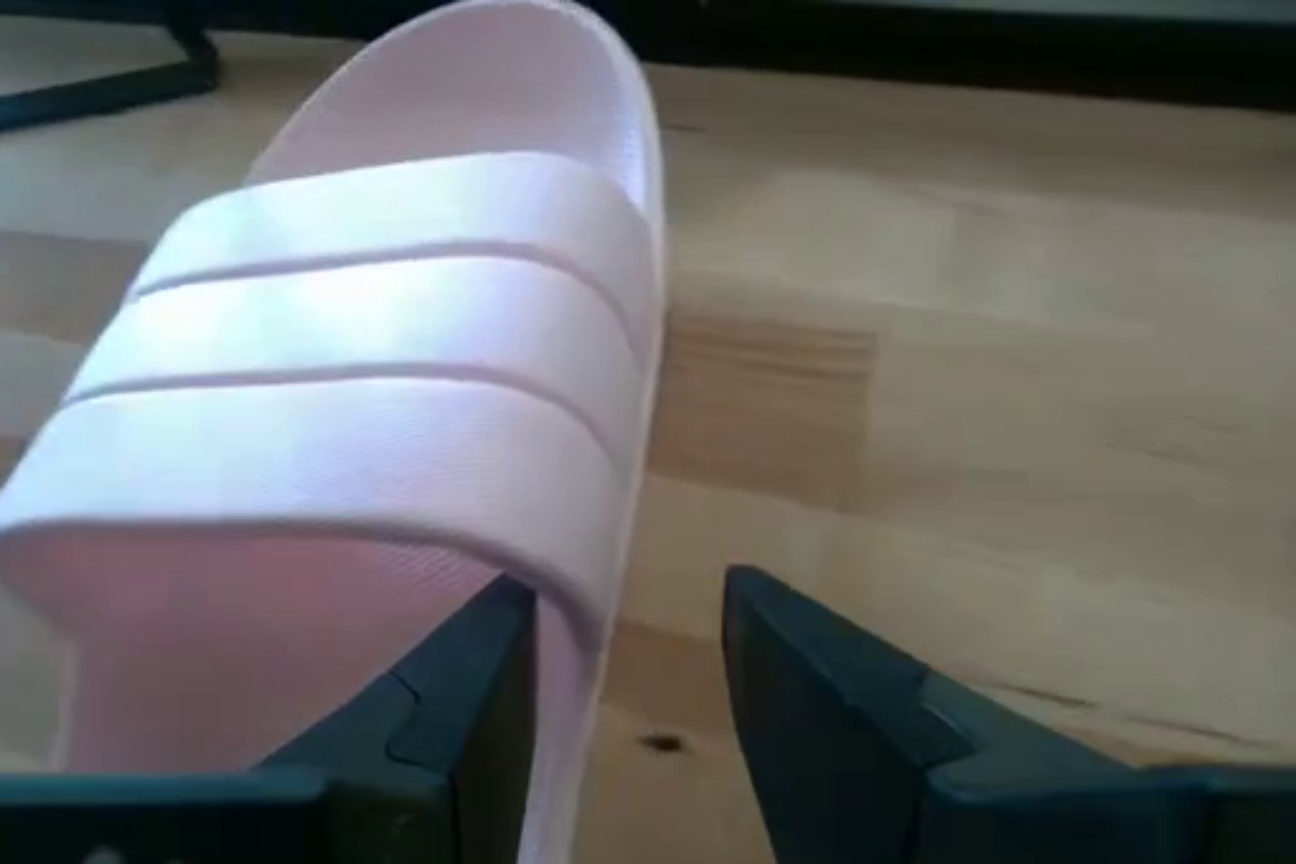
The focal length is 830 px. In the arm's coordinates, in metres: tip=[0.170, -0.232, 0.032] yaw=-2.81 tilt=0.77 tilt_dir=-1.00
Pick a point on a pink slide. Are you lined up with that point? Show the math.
Pink slide: pixel (346, 433)
Going straight down, the gripper lands at: (674, 650)
Gap right in the image ≈ -0.034 m
Gap up in the image ≈ 0.018 m
Image right, in the arm's axes = (cos(yaw), sin(yaw)) = (cos(-2.81), sin(-2.81)) = (-0.946, -0.326)
Image up, in the arm's axes = (-sin(yaw), cos(yaw)) = (0.326, -0.946)
Move = gap right * image right + gap up * image up = -0.034 * (-0.946, -0.326) + 0.018 * (0.326, -0.946) = (0.038, -0.006) m
Goal = tip + move = (0.170, -0.232) + (0.038, -0.006) = (0.208, -0.238) m
Length of the move = sqrt(0.038^2 + (-0.006)^2) = 0.038 m
Lined up (within 0.02 m)? 0.038 >= 0.02, so no
